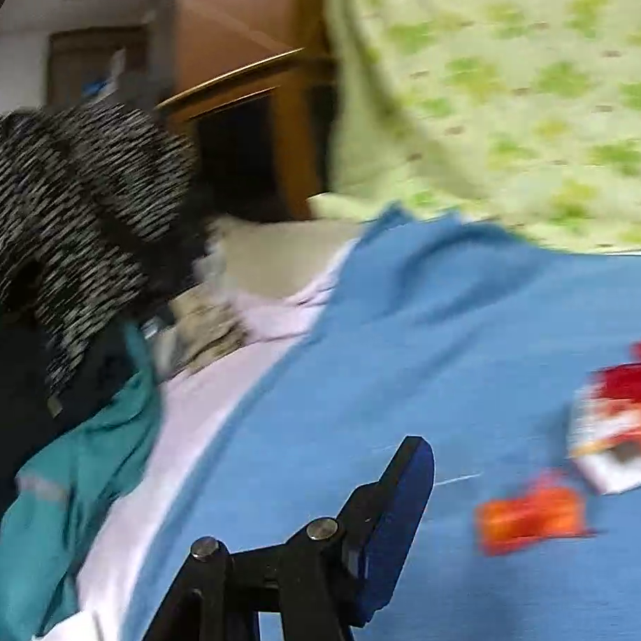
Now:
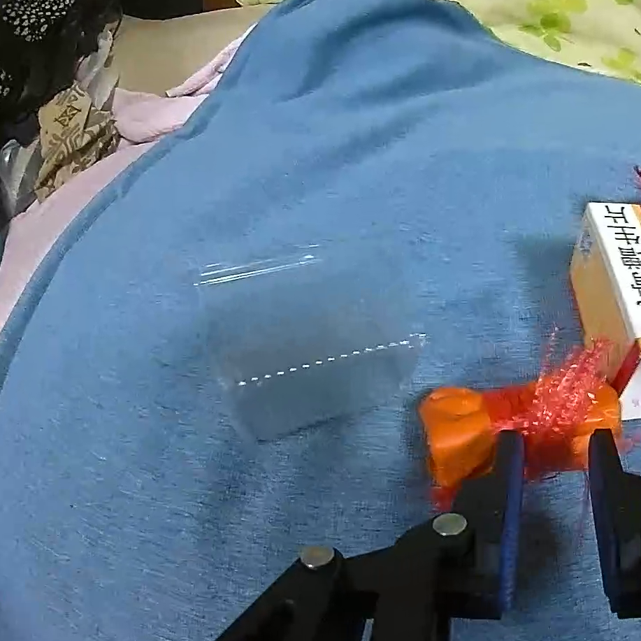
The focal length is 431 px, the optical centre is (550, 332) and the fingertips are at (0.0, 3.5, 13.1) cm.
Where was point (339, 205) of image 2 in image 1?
[432, 403]
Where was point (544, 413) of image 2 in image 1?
[533, 508]
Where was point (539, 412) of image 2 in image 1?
[531, 507]
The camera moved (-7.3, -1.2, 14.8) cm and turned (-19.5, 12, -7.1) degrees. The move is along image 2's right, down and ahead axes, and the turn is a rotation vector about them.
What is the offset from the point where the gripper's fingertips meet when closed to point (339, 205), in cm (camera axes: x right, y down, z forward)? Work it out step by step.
Same point in image 1: (432, 403)
Lens distortion: too large to triangulate
Estimated depth ≈ 21.1 cm
Right of the camera ≈ -11.7 cm
Down from the camera ≈ -7.1 cm
Offset = (right, down, depth) - fingertips = (-11.7, -7.1, 21.1) - (0.0, 3.5, 13.1) = (-11.7, -10.6, 8.0) cm
Between the fingers? no
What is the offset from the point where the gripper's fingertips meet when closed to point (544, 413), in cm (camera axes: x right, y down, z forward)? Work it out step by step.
Same point in image 1: (533, 508)
Lens distortion: small
Corrected for the turn = (533, 508) rotated by (19.5, -12, 7.1) degrees = (432, 347)
Disparity in x = 432 - 544 = -112 px
Pixels from centre = 432 - 550 = -118 px
Depth = (focal length · move right - pixels from centre · move ahead) / disparity = (431 · (-7.3) - (-118) · 14.8) / (-112) = (-3146.3 - (-1746.4)) / (-112) = -1399.9 / (-112) = 12.5 cm
Right of the camera = (x - centre x) · depth / focal length = (544 - 550) · 12.5 / 431 = -0.2 cm
Down from the camera = (y - centre y) · depth / focal length = (413 - 332) · 12.5 / 431 = 2.3 cm
Offset = (right, down, depth) - fingertips = (-0.2, 2.3, 12.5) - (0.0, 3.5, 13.1) = (-0.2, -1.2, -0.6) cm
Between the fingers? maybe
